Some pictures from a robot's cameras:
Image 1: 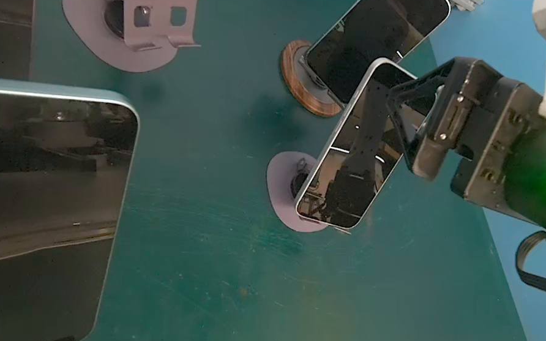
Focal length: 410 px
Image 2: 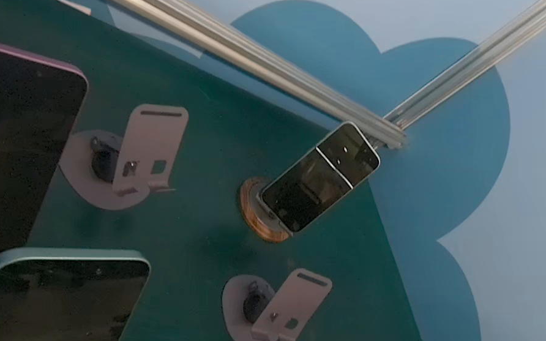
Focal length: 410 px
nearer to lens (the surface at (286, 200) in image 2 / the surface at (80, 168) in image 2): surface at (80, 168) in image 2
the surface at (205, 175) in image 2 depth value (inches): 21
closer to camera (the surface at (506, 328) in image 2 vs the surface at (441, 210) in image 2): surface at (506, 328) in image 2
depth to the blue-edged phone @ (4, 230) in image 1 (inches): 7
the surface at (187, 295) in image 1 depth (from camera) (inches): 13
